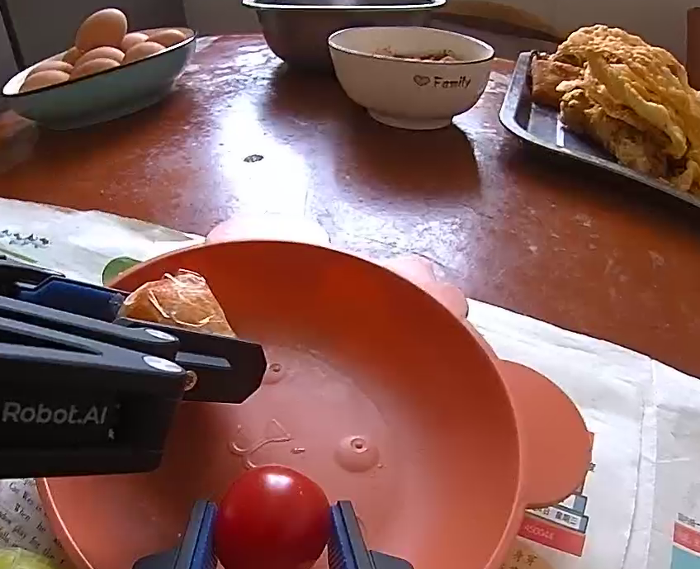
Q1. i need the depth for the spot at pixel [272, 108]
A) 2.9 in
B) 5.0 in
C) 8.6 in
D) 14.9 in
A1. D)

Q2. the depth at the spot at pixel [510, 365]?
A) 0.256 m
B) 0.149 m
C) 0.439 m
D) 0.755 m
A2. B)

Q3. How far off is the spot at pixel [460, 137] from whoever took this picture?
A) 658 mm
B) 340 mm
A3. B)

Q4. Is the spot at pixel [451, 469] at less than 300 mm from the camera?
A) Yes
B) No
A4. A)

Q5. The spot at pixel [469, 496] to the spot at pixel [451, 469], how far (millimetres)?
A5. 12 mm.

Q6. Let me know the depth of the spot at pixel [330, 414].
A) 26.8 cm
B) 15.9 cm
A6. B)

